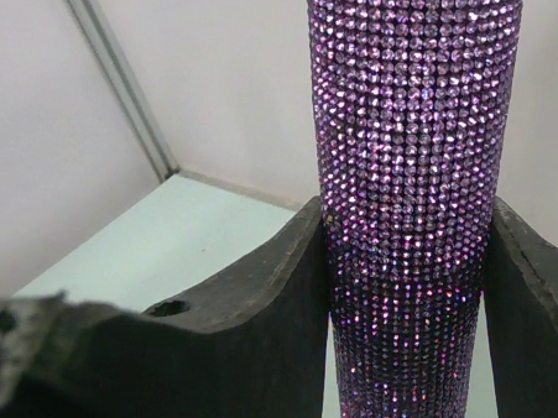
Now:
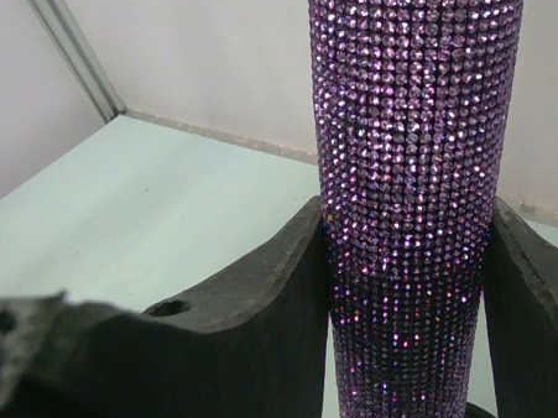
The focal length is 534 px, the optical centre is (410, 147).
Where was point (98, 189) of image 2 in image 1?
[155, 247]
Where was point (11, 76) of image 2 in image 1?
[80, 138]
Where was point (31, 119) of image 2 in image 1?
[94, 177]
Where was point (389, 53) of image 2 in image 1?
moved
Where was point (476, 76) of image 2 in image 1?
moved
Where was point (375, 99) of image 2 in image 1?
moved
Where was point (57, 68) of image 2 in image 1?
[119, 130]
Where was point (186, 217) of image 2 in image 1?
hidden
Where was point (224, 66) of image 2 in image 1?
[276, 135]
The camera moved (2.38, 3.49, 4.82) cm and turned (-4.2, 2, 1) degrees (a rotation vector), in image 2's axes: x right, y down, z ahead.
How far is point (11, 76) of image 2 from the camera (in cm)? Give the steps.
Same point in image 1: (80, 138)
Lens distortion: small
Without the rotation = (80, 138) rotated by (4.2, -2, -1) degrees = (52, 104)
Shift in x = 52 − 11 = 41 px
Pixels from centre = 52 − 410 = -358 px
Depth = (focal length × move right − pixels from centre × move ahead) ÷ shift = (534 × 2.38 − (-358) × 4.82) ÷ 41 = (1270.92 − (-1725.56)) ÷ 41 = 2996.48 ÷ 41 = 73.1 cm
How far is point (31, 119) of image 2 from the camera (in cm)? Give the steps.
Same point in image 1: (94, 177)
Lens distortion: small
Without the rotation = (94, 177) rotated by (4.2, -2, -1) degrees = (69, 144)
Shift in x = 69 − 31 = 38 px
Pixels from centre = 69 − 410 = -341 px
Depth = (focal length × move right − pixels from centre × move ahead) ÷ shift = (534 × 2.38 − (-341) × 4.82) ÷ 38 = (1270.92 − (-1643.62)) ÷ 38 = 2914.54 ÷ 38 = 76.7 cm
